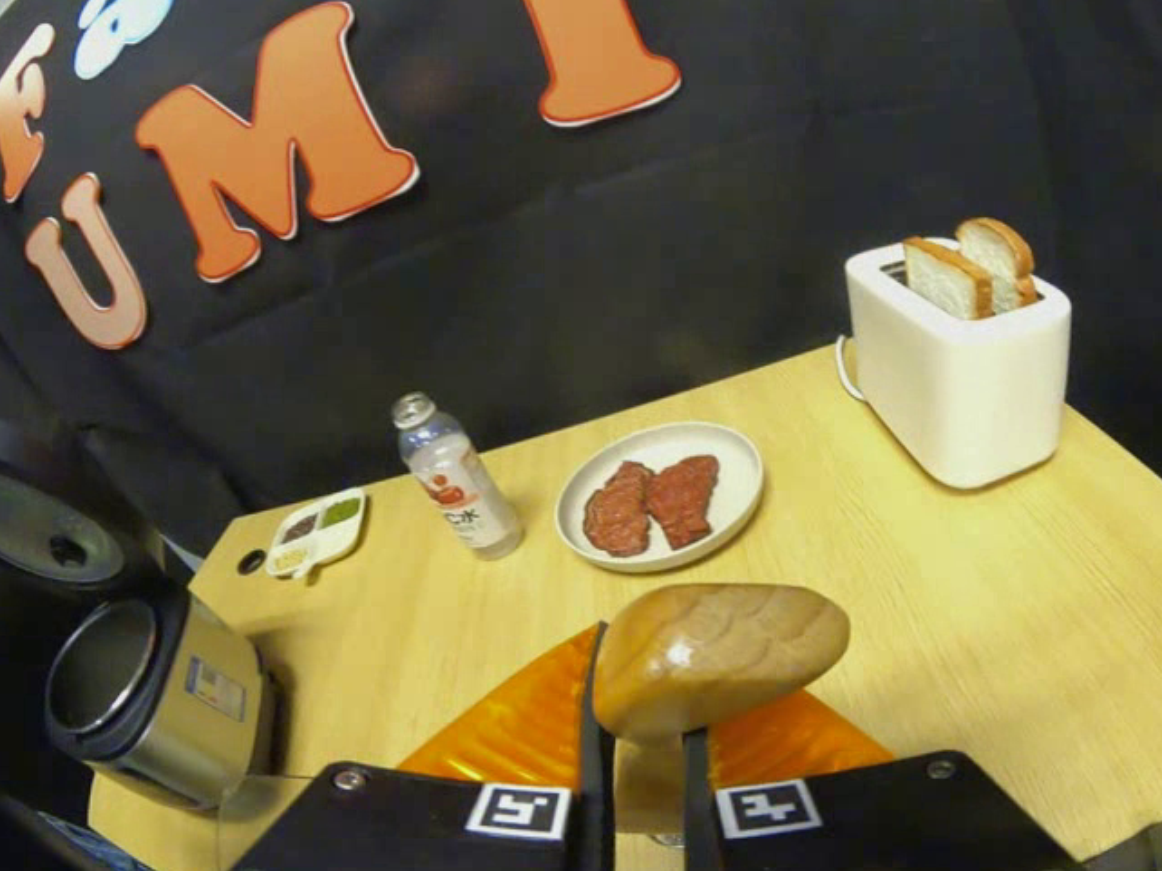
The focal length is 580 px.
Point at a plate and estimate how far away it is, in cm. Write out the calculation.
Position in the image: (659, 444)
Edge pixels: (561, 535), (761, 460)
Apparent size = √((761 - 561)² + (535 - 460)²) = 214 px
True size ≈ 19.4 cm
Distance from the camera = focal length · true size / apparent size = 580 · 19.4 / 214 = 52.6 cm
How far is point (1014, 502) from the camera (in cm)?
36.0
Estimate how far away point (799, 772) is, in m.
0.077
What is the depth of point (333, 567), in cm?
56.3
